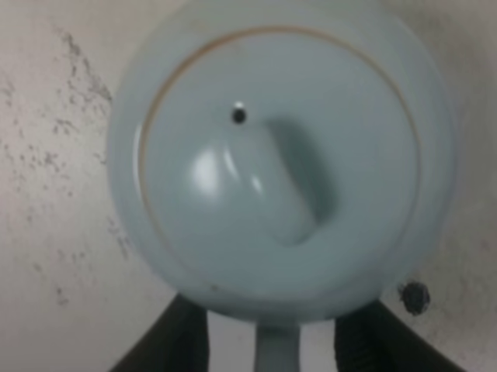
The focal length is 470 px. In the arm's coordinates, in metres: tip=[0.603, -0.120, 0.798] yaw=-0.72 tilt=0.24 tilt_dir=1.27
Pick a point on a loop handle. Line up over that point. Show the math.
Loop handle: pixel (278, 353)
Spot straight below the gripper: (260, 304)
Error right in the image ~ 0.005 m
Error up in the image ~ -0.002 m
Image right, in the arm's axes = (cos(yaw), sin(yaw)) = (cos(-0.72), sin(-0.72)) = (0.752, -0.659)
Image up, in the arm's axes = (-sin(yaw), cos(yaw)) = (0.659, 0.752)
Move = error right * image right + error up * image up = 0.005 * (0.752, -0.659) + (-0.002) * (0.659, 0.752) = (0.002, -0.005) m
New position = tip + move = (0.603, -0.120) + (0.002, -0.005) = (0.605, -0.125) m
Length of the move = sqrt(0.002**2 + (-0.005)**2) = 0.005 m
Lined up already (within 0.02 m)? 0.005 < 0.02, so yes
